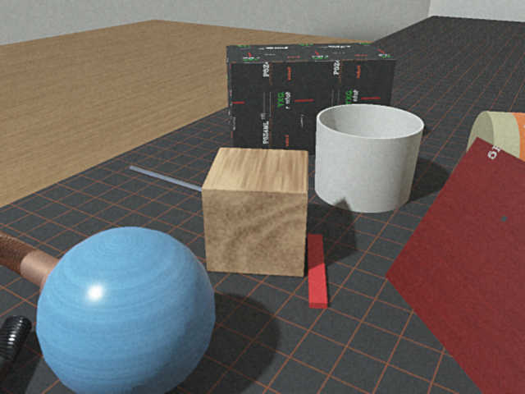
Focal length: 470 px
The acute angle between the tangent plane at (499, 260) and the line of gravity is 27°.
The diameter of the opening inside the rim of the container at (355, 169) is 6.9 centimeters.
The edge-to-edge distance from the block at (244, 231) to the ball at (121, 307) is 3.9 centimeters.
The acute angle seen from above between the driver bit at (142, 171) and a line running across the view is 32°.
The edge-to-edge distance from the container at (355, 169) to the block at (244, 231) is 3.5 centimeters.
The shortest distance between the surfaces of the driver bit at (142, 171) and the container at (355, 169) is 7.6 centimeters.
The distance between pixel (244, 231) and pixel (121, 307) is 10.2 centimeters.
